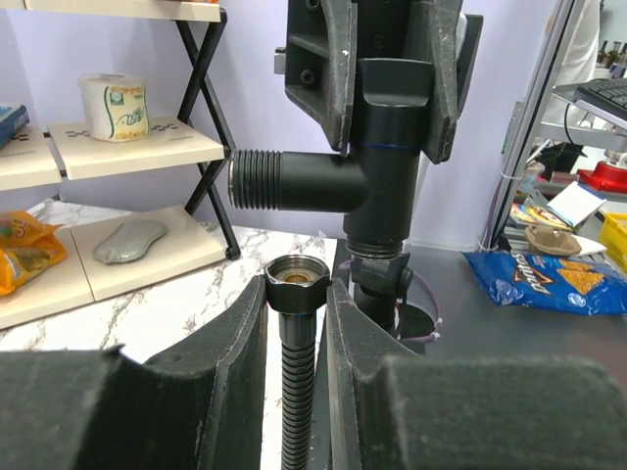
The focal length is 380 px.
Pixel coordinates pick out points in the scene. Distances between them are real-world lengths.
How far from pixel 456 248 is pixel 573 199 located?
0.435 meters

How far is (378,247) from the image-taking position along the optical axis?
0.130m

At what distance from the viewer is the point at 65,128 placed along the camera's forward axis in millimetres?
673

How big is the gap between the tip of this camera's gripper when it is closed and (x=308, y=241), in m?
0.699

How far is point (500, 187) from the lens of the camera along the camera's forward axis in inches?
30.90

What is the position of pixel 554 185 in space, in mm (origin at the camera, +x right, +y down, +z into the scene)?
(742, -168, 1181)

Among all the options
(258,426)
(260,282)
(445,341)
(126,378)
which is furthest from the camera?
(445,341)

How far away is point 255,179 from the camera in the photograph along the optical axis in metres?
0.119

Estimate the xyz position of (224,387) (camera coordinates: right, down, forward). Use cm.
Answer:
(-1.6, 2.6, 6.8)

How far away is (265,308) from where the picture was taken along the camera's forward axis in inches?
4.92

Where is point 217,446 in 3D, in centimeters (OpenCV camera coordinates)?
(-1.7, 3.6, 6.5)

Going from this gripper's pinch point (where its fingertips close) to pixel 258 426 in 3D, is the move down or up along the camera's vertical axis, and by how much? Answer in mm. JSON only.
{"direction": "down", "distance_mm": 36}

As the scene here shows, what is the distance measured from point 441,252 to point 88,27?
863 millimetres

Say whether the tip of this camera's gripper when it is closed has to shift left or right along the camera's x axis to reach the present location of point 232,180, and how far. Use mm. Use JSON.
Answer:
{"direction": "left", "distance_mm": 20}

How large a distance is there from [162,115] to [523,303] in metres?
0.808

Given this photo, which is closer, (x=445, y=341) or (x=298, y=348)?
(x=298, y=348)

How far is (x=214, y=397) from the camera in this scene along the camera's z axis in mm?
62

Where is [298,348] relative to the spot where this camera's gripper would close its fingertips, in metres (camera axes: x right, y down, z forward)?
(-0.001, 0.023, -0.001)

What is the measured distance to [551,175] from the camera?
1214 mm

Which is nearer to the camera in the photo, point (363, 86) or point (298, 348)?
point (363, 86)

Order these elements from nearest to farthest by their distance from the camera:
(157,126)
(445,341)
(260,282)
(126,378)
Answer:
(126,378), (260,282), (445,341), (157,126)

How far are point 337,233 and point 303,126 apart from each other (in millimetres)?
256

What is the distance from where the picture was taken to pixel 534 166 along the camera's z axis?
1048 millimetres

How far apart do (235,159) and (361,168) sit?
0.130ft

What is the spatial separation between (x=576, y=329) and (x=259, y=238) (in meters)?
0.626

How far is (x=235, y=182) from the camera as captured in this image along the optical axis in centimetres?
11.9

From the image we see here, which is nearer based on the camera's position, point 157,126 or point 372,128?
point 372,128
